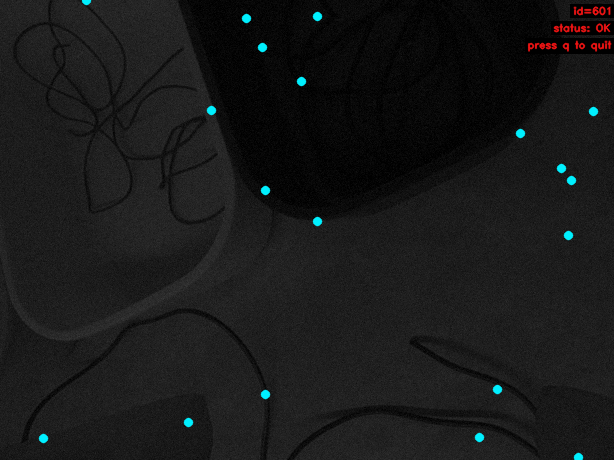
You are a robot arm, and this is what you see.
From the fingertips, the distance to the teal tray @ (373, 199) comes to 13.1 centimetres.
